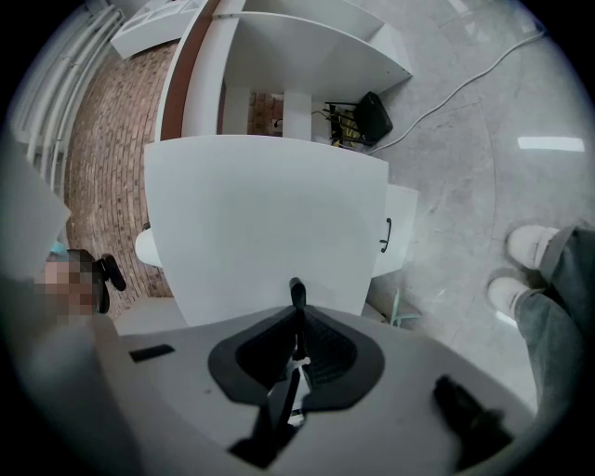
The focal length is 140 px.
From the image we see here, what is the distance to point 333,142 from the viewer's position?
81.5 centimetres

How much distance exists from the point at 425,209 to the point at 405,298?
0.364 meters

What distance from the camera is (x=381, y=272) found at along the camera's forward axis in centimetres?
46.5

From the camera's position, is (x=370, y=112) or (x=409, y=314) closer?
(x=409, y=314)

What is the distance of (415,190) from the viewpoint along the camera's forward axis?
41.0 centimetres

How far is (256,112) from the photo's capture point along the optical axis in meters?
0.709

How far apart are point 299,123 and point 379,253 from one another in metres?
0.713

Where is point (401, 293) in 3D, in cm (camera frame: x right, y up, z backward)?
(44.0, -24.2, -50.7)

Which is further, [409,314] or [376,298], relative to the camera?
[376,298]

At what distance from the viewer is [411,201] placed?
41.6 cm

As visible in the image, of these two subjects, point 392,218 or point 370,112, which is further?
point 370,112

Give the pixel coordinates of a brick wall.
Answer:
(112,150)

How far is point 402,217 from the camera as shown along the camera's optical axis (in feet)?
1.375

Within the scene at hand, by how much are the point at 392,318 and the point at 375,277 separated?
24.6 cm

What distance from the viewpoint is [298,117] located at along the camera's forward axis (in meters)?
0.603

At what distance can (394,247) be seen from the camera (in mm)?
448

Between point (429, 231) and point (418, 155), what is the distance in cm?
27.3

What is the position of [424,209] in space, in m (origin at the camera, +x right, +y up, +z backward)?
(0.444, 0.096, -0.399)
